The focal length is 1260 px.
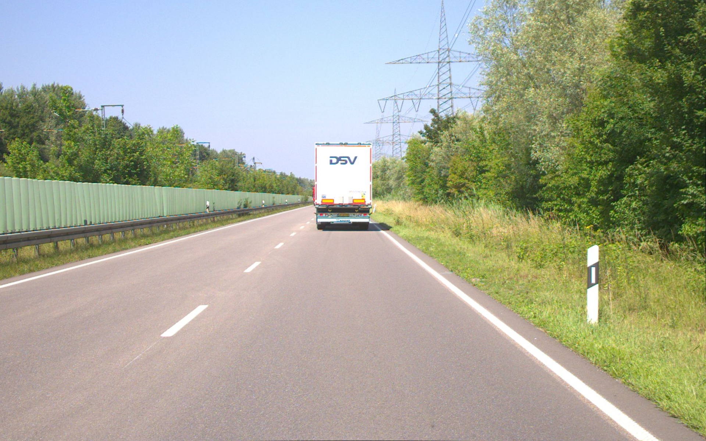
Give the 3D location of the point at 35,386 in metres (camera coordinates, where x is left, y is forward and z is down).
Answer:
(2.55, 10.17, 1.37)

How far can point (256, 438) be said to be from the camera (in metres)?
8.02

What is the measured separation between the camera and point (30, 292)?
789 inches

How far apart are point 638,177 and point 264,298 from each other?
47.6ft

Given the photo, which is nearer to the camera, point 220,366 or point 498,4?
point 220,366

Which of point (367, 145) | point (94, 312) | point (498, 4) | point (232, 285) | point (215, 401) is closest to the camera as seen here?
point (215, 401)

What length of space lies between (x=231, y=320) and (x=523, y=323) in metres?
3.63

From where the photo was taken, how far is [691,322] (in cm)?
1545

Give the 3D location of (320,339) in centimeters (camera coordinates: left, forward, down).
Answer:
(33, 1369, 133)

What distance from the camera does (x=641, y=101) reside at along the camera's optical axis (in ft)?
103

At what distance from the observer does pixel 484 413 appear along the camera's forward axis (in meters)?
9.06

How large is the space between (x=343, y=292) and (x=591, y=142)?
22075 mm

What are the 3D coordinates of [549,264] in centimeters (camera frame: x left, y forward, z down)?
(-412, 2604, 99)

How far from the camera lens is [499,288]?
21.1 m

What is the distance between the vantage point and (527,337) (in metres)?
13.9

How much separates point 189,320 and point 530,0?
3127cm

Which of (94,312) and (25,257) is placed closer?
(94,312)

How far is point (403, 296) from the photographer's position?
63.3 feet

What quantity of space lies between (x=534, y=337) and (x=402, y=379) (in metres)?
3.67

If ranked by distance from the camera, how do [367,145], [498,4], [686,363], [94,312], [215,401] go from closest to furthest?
[215,401], [686,363], [94,312], [498,4], [367,145]

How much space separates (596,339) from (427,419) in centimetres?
471

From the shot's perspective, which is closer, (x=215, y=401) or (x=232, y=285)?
(x=215, y=401)

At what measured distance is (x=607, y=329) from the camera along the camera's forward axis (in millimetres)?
13802
